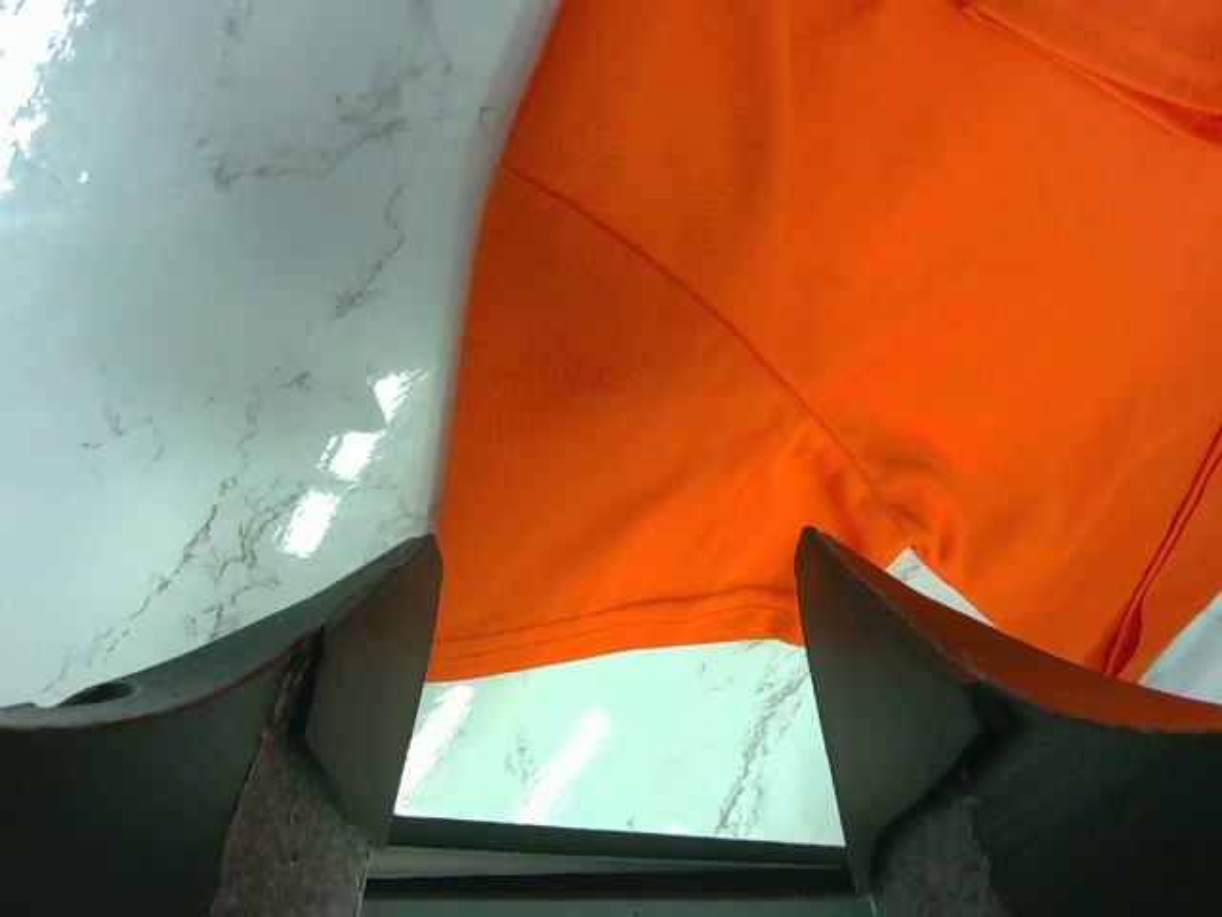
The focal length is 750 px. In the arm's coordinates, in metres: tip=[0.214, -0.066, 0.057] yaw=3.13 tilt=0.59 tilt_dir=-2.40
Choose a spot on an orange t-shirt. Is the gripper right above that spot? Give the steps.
Orange t-shirt: at (854, 268)
Spot straight below the gripper: (531, 456)
Gap right in the image ≈ 0.095 m
Gap up in the image ≈ 0.036 m
Image right, in the arm's axes = (cos(yaw), sin(yaw)) = (cos(3.13), sin(3.13)) = (-1.000, 0.012)
Image up, in the arm's axes = (-sin(yaw), cos(yaw)) = (-0.012, -1.000)
Move = gap right * image right + gap up * image up = 0.095 * (-1.000, 0.012) + 0.036 * (-0.012, -1.000) = (-0.095, -0.035) m
New position = tip + move = (0.214, -0.066) + (-0.095, -0.035) = (0.119, -0.101) m
Distance to move = sqrt((-0.095)^2 + (-0.035)^2) = 0.101 m
Lined up (within 0.02 m)? 0.101 >= 0.02, so no
